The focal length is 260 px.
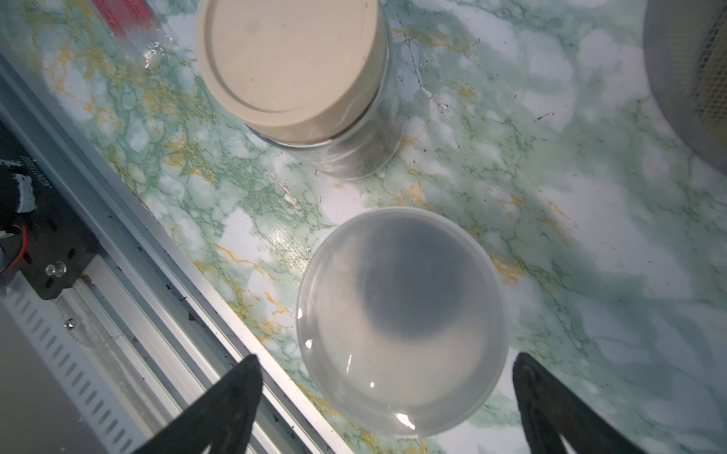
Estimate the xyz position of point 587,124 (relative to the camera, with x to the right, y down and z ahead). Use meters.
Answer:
(0.169, -0.072, 0.182)

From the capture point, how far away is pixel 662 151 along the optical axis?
17.2 centimetres

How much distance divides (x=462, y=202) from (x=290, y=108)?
0.144m

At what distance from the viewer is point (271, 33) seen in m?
0.111

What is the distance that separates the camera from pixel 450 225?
105 millimetres

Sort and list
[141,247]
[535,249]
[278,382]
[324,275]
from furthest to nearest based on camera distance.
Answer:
[141,247] > [278,382] > [535,249] > [324,275]

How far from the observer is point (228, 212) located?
234mm

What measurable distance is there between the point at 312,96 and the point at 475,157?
0.142 meters

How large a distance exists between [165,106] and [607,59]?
37.3 cm

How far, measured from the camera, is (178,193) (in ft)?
0.799

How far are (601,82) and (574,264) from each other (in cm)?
13.0

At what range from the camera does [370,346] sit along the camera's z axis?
10.6cm

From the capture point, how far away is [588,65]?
182mm

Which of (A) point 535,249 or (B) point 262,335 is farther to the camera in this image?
(B) point 262,335

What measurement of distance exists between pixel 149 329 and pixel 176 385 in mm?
52

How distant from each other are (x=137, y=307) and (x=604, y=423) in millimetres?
320

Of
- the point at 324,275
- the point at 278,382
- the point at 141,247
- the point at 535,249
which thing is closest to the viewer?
the point at 324,275

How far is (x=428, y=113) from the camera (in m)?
0.204

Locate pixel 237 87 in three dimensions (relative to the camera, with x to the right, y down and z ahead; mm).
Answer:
(-52, -55, 110)

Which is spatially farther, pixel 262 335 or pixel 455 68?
pixel 262 335

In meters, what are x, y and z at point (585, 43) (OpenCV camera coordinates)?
(0.170, -0.131, 0.183)

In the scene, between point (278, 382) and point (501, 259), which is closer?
point (501, 259)

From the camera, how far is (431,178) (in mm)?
202
